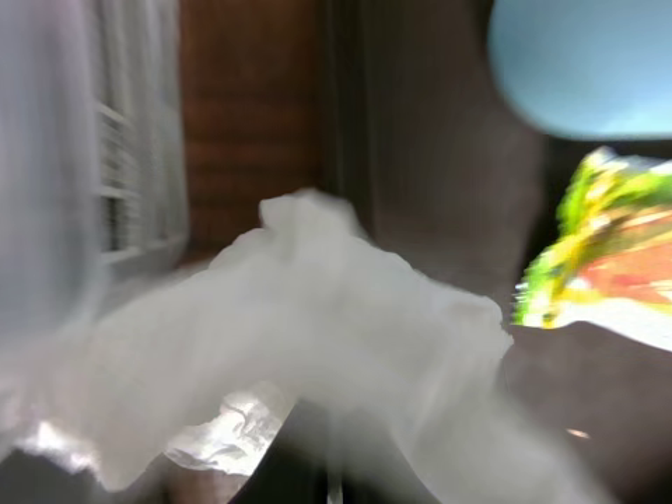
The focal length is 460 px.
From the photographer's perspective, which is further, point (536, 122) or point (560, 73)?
point (536, 122)

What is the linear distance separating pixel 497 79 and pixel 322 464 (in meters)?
0.116

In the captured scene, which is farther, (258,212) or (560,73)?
(258,212)

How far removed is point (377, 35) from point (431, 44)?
0.016 metres

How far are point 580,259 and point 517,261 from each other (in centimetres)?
1.8

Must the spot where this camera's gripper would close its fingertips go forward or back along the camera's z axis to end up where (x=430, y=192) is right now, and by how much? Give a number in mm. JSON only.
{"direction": "forward", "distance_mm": 41}

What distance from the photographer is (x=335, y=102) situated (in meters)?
0.133

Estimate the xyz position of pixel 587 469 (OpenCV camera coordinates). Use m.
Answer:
(0.081, 0.070, 0.146)

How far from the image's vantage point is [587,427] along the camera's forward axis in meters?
0.145

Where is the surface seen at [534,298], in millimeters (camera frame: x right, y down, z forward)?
(59, 14, 137)

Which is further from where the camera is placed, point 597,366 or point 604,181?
point 597,366

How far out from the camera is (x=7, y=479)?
0.143 m

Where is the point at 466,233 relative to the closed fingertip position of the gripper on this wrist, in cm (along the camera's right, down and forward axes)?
(4.2, -4.0, 4.2)

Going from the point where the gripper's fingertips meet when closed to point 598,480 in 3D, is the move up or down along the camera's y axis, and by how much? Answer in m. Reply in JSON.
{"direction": "down", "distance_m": 0.040}

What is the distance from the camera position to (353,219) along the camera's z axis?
13.6cm

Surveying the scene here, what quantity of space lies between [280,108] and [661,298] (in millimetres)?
115

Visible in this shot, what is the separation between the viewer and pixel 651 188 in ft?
0.388

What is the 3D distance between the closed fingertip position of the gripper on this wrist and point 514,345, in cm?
7.4

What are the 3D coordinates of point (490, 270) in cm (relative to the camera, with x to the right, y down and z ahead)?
(4.7, 0.6, 13.8)

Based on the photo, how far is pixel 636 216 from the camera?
0.118 metres

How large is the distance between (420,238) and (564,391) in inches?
2.63

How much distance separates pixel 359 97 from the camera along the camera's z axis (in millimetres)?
133

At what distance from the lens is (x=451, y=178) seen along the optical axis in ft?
0.444

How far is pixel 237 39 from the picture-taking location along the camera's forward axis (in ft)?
0.427
